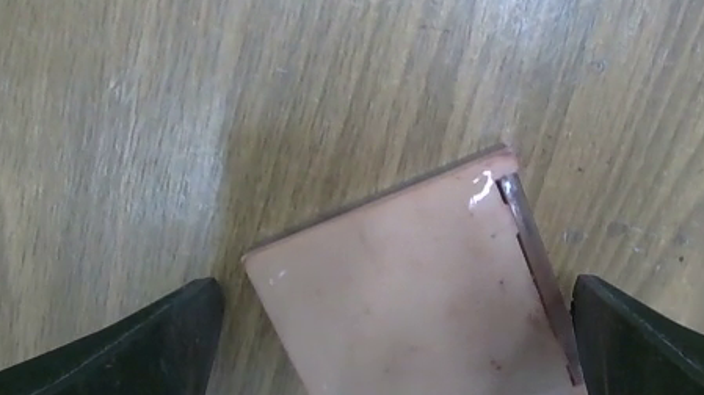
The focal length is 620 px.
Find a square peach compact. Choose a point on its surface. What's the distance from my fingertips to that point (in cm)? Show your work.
Where the fingertips would meet: at (393, 291), depth ≈ 14.9 cm
Square peach compact: at (416, 308), depth ≈ 14.7 cm
Ahead = object depth − fingertip depth = 14.7 − 14.9 = -0.2 cm
Right of the fingertips ≈ 0.6 cm
Down from the fingertips ≈ 0.4 cm
Straight-line distance = √(ahead² + right² + down²) = √((-0.2)² + 0.6² + 0.4²) = 0.7 cm
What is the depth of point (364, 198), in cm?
15.1
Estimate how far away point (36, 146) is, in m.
0.145
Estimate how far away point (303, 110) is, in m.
0.146
